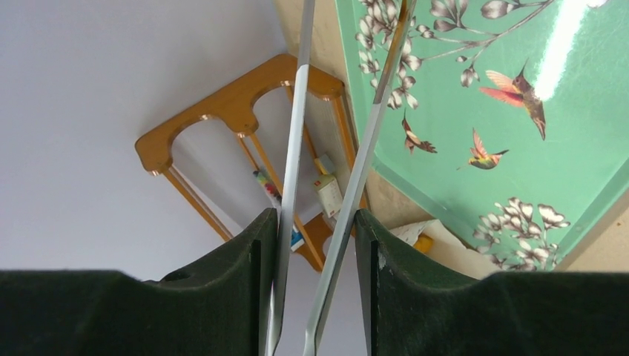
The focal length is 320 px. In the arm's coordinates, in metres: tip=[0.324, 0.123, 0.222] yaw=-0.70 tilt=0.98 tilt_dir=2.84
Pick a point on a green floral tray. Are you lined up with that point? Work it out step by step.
Green floral tray: at (503, 146)
Where the gripper would land if it went straight down: (589, 22)
Offset right in the image ≈ 0.023 m, ignoring height (the point only appears left of the landing spot because of the viewpoint)
Offset up in the image ≈ -0.126 m
Image right, in the arm's axes = (cos(yaw), sin(yaw)) = (cos(-0.70), sin(-0.70)) = (0.765, -0.644)
Image up, in the arm's axes = (-sin(yaw), cos(yaw)) = (0.644, 0.765)
Move = offset right × image right + offset up × image up = 0.023 × (0.765, -0.644) + (-0.126) × (0.644, 0.765) = (-0.064, -0.111) m
New position = tip + move = (0.324, 0.123) + (-0.064, -0.111) = (0.260, 0.012) m
Length of the move = √((-0.064)² + (-0.111)²) = 0.128 m
Lined up (within 0.02 m)? 0.128 ≥ 0.02, so no
